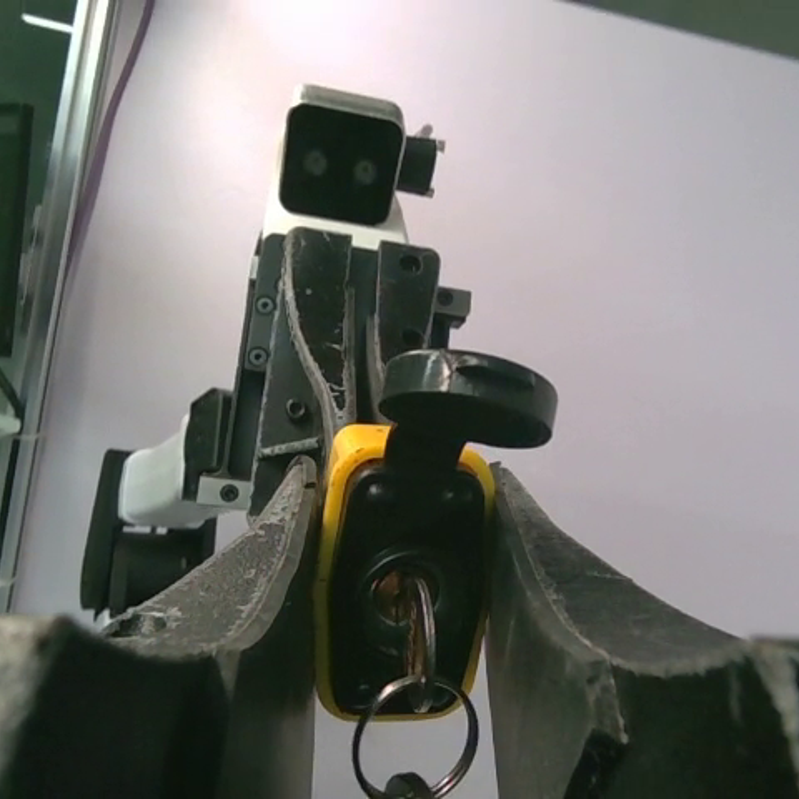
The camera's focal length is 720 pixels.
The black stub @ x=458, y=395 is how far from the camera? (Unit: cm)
9.8 cm
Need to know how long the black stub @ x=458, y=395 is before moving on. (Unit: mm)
25 mm
